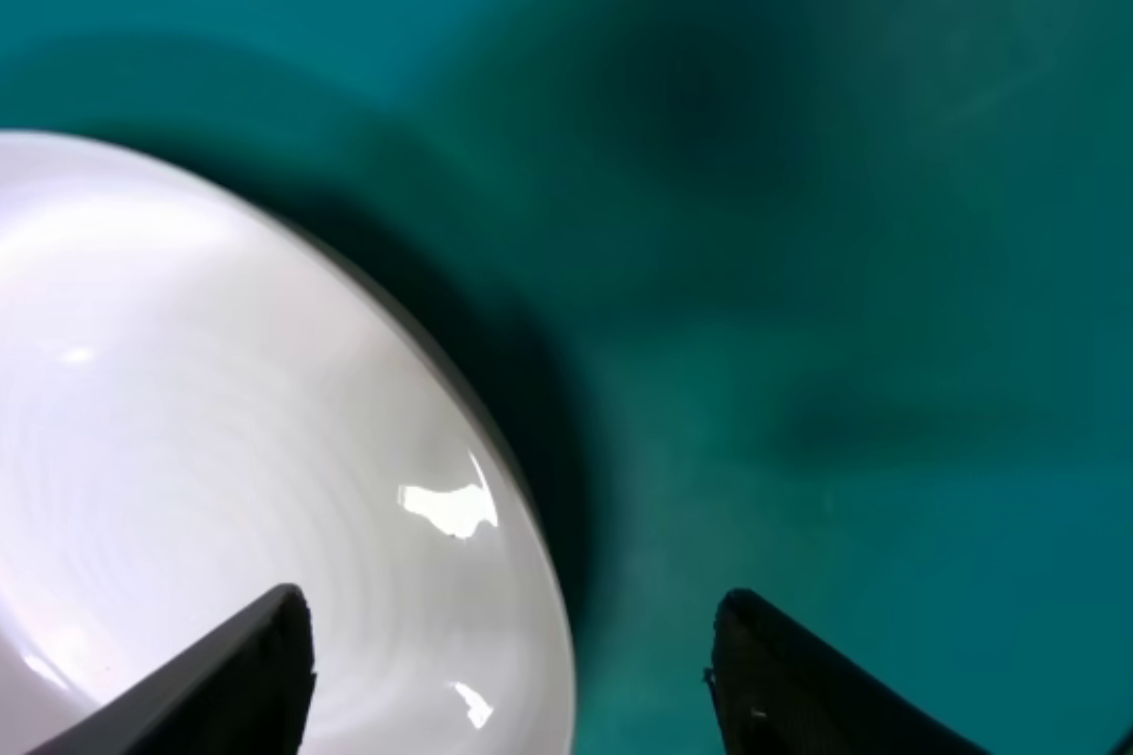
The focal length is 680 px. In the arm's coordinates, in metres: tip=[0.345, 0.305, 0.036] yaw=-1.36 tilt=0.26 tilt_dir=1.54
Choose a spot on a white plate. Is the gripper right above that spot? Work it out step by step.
White plate: pixel (160, 420)
Spot straight below the gripper: (563, 484)
Offset right in the image ≈ -0.091 m
Offset up in the image ≈ 0.003 m
Image right, in the arm's axes = (cos(yaw), sin(yaw)) = (cos(-1.36), sin(-1.36)) = (0.209, -0.978)
Image up, in the arm's axes = (-sin(yaw), cos(yaw)) = (0.978, 0.209)
Move = offset right × image right + offset up × image up = -0.091 × (0.209, -0.978) + 0.003 × (0.978, 0.209) = (-0.016, 0.090) m
Goal = tip + move = (0.345, 0.305) + (-0.016, 0.090) = (0.329, 0.395) m
Distance to move = √((-0.016)² + 0.090²) = 0.091 m
Lined up (within 0.02 m)? 0.091 ≥ 0.02, so no
